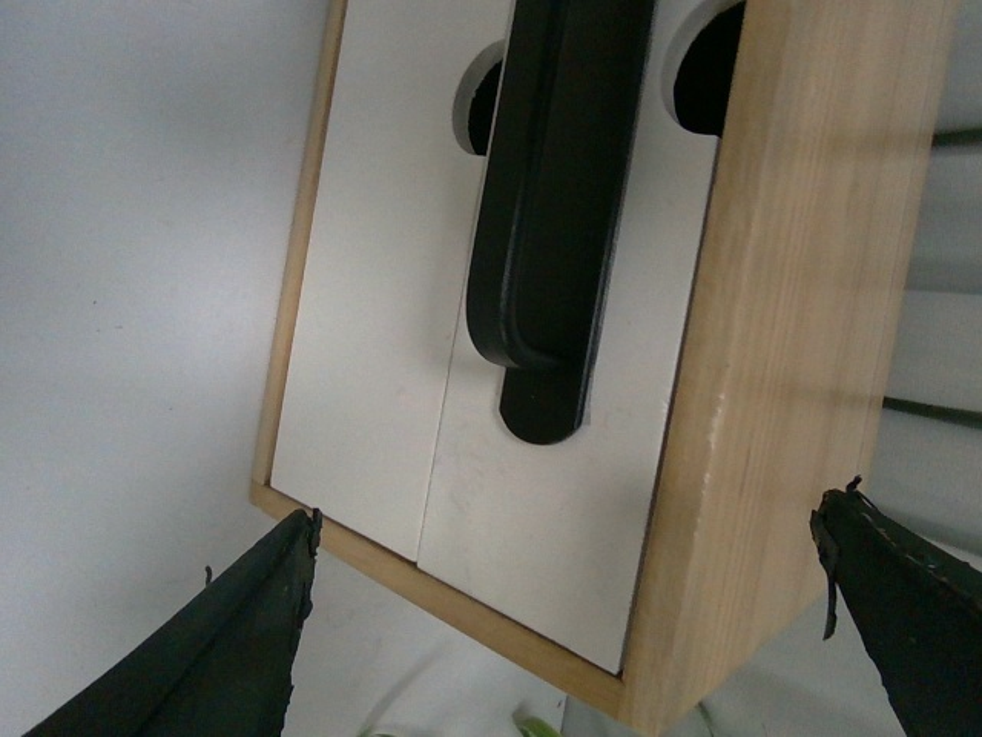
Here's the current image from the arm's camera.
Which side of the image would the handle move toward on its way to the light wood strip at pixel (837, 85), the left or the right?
right
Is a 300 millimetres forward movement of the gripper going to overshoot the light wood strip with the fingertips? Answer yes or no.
Yes.
